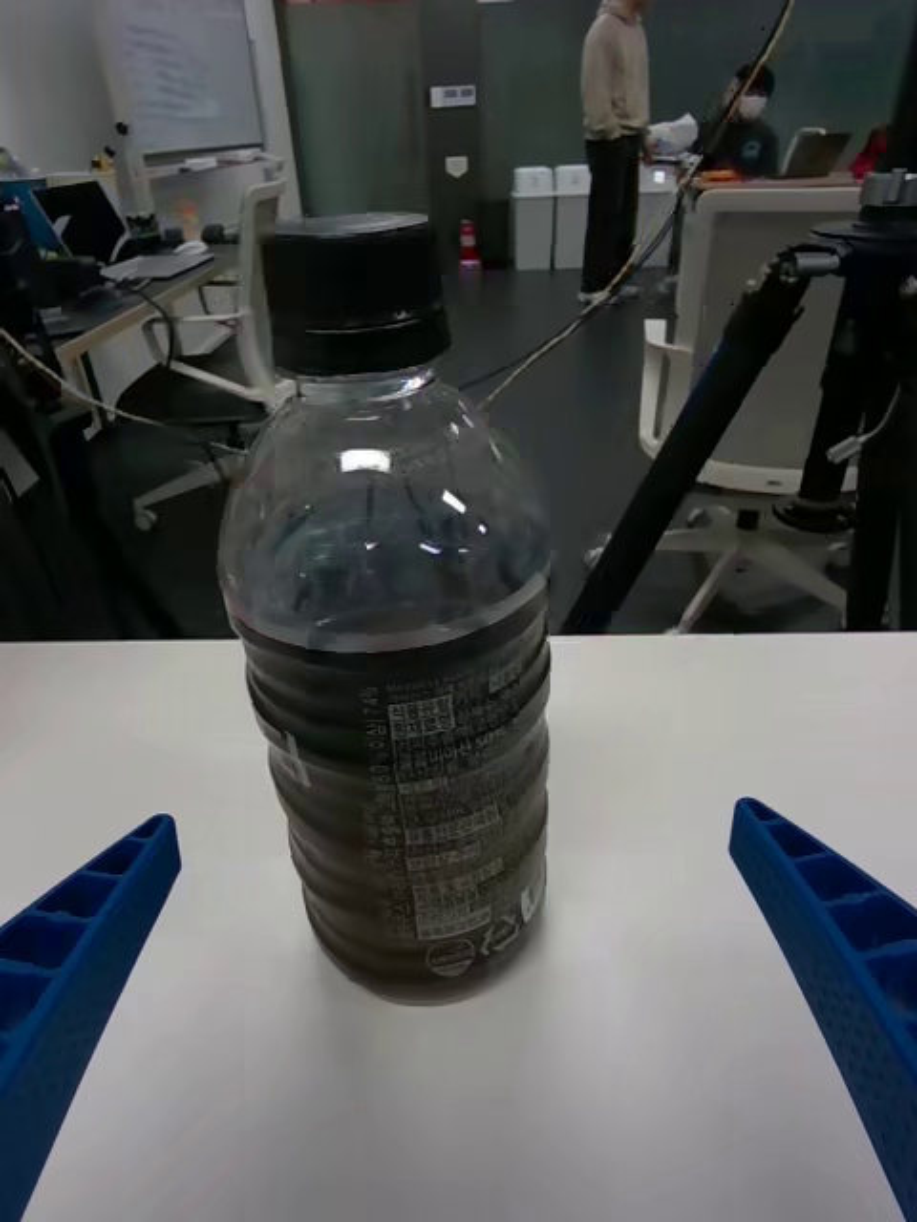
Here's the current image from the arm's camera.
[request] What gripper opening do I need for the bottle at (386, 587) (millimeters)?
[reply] 61 millimeters.
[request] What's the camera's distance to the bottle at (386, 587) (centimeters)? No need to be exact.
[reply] 13 centimeters.
